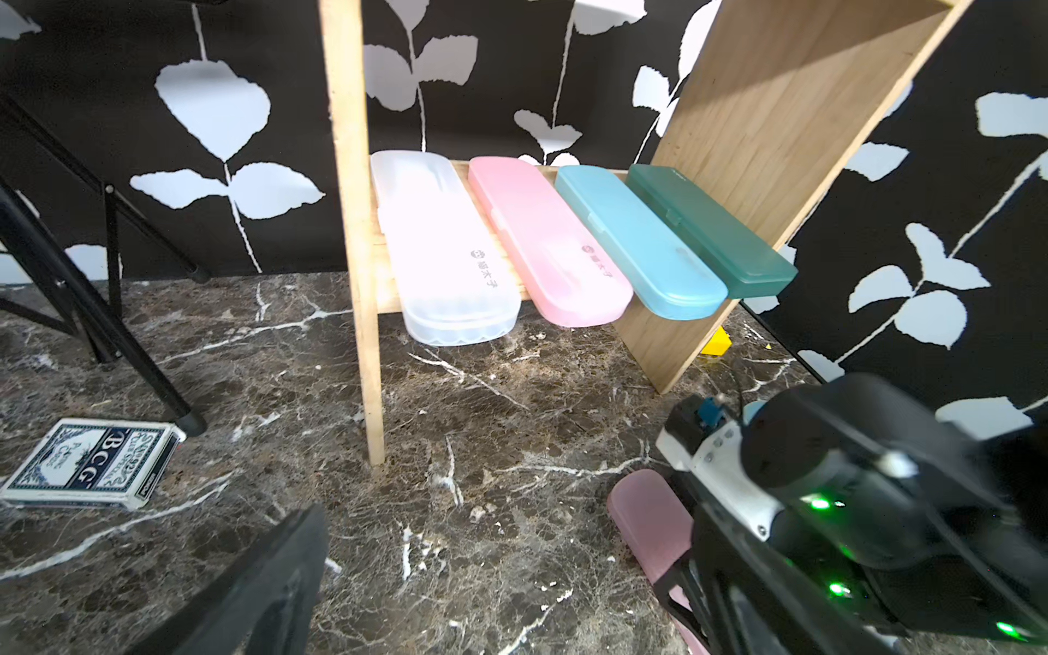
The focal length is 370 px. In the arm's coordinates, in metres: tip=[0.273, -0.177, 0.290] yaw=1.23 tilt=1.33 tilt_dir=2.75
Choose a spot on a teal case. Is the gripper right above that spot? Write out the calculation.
Teal case: at (678, 287)
Going straight down, the gripper lands: below the image
Offset right in the image ≈ 0.135 m
Offset up in the image ≈ 0.187 m
Image right, in the arm's axes = (cos(yaw), sin(yaw)) = (cos(1.23), sin(1.23)) = (0.334, 0.942)
Image up, in the arm's axes = (-sin(yaw), cos(yaw)) = (-0.942, 0.334)
Move = offset right · image right + offset up · image up = 0.135 · (0.334, 0.942) + 0.187 · (-0.942, 0.334) = (-0.131, 0.190) m
Target = tip + move = (0.273, -0.177) + (-0.131, 0.190) = (0.142, 0.013) m
Length of the move = √((-0.131)² + 0.190²) = 0.231 m
Lined up (within 0.02 m)? 0.231 ≥ 0.02, so no
